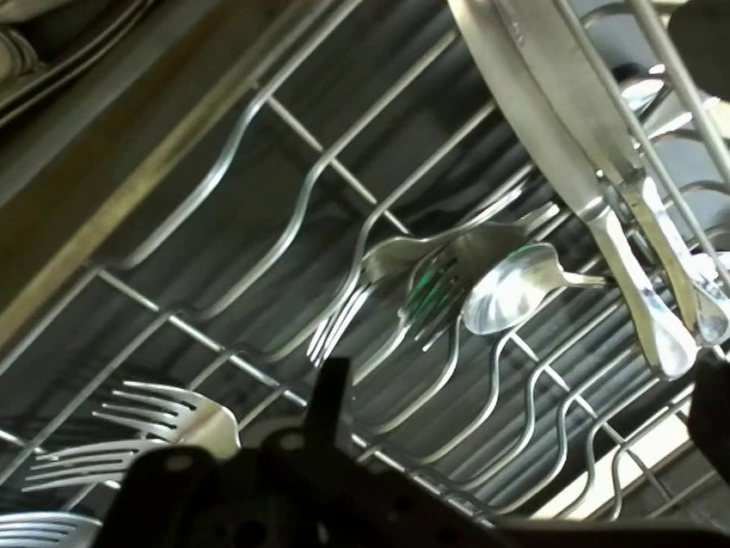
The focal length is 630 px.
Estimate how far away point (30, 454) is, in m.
0.259
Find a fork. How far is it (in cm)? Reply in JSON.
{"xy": [53, 532], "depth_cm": 27.3}
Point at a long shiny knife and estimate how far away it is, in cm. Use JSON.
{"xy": [668, 347], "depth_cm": 31.2}
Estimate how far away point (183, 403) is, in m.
0.265
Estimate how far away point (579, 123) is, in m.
0.237
